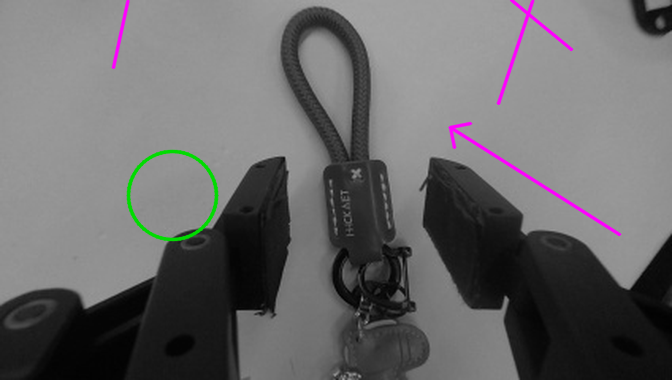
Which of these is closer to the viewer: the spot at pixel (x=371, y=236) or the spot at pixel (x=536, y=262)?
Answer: spot at pixel (x=536, y=262)
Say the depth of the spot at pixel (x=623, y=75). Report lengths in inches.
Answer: 6.5
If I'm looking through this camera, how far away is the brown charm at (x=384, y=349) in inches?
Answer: 5.5
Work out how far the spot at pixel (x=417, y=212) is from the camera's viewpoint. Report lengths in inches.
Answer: 6.0
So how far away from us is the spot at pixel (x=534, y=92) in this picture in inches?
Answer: 6.3
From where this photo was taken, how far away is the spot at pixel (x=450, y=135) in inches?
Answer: 6.1
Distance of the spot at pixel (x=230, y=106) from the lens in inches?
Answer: 5.6
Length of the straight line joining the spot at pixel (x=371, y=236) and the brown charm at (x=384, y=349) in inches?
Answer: 1.8
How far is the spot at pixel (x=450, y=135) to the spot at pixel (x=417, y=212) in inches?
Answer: 1.5
